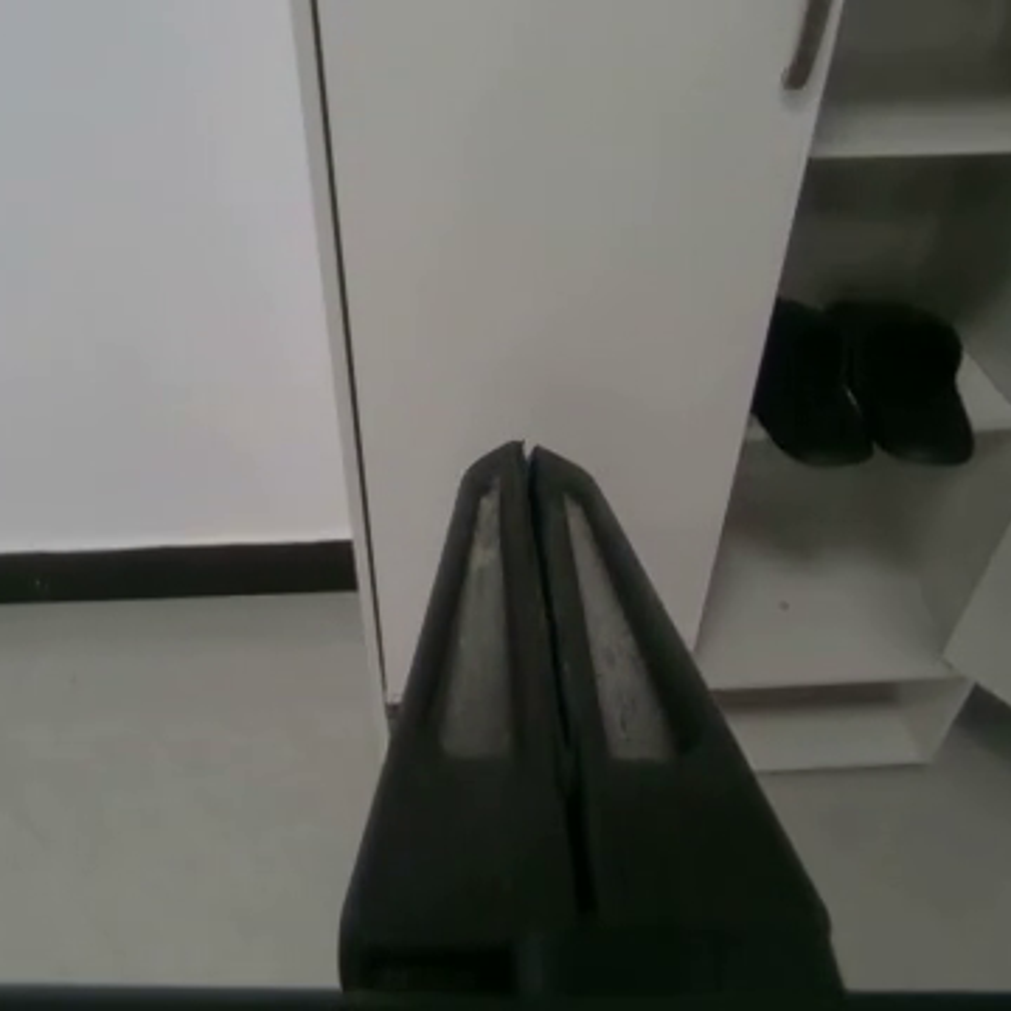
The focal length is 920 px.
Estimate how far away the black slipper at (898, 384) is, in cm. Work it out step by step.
True size: about 8.8 cm
Edge pixels: (853, 390), (953, 377)
Size in the image = sqrt((953 - 853)^2 + (390 - 377)^2) = 101 px
Distance = focal length * true size / size in the image = 920 * 8.8 / 101 = 80.2 cm
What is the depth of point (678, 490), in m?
0.704
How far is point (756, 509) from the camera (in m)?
1.049
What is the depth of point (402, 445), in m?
0.664
